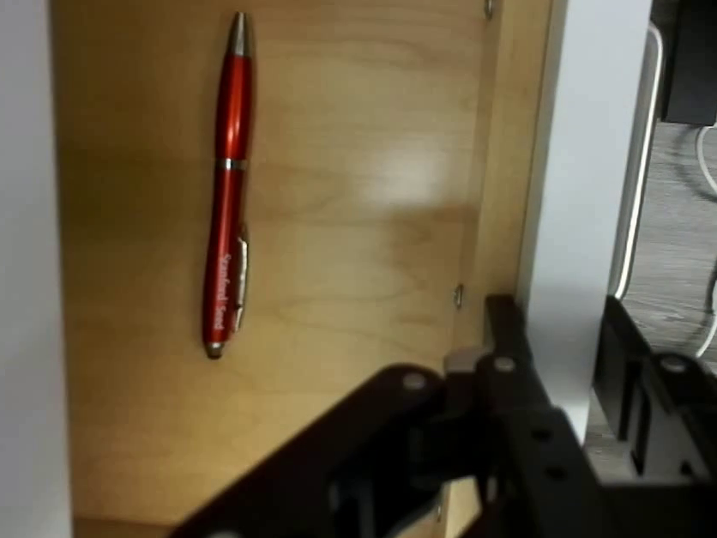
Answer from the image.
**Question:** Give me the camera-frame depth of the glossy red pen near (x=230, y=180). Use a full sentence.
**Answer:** The glossy red pen near (x=230, y=180) lies at roughly 24.7 centimetres from the camera.

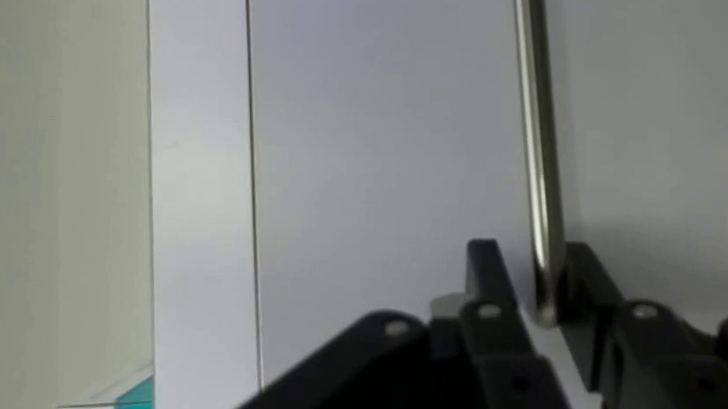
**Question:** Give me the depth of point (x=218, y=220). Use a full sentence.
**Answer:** Point (x=218, y=220) lies at roughly 22.8 centimetres from the camera.

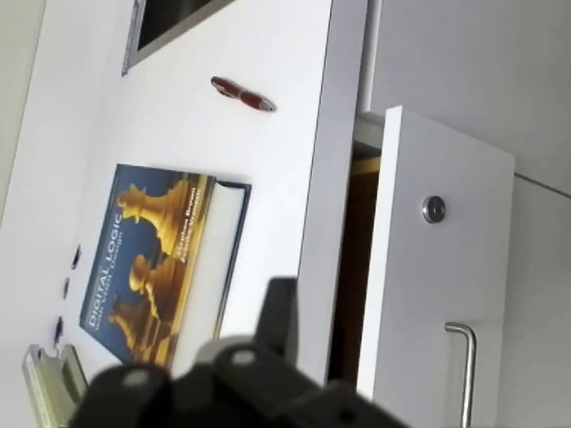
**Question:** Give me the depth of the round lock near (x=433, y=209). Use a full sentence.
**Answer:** The round lock near (x=433, y=209) lies at roughly 48.3 centimetres from the camera.

